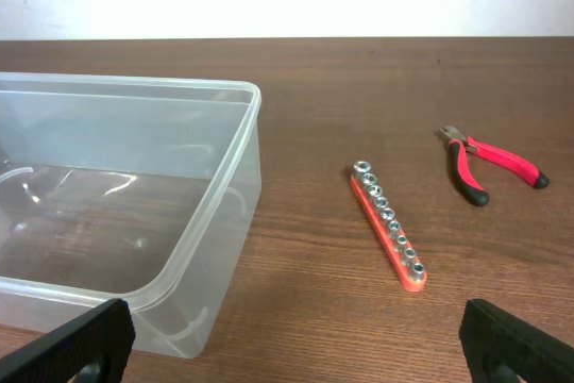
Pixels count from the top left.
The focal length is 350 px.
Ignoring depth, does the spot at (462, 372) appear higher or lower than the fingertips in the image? lower
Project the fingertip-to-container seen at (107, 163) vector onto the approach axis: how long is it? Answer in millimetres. 261 mm
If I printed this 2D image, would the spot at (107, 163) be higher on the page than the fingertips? yes
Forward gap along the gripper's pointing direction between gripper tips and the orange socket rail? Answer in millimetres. 119 mm
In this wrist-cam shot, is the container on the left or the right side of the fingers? left
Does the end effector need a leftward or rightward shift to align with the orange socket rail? right
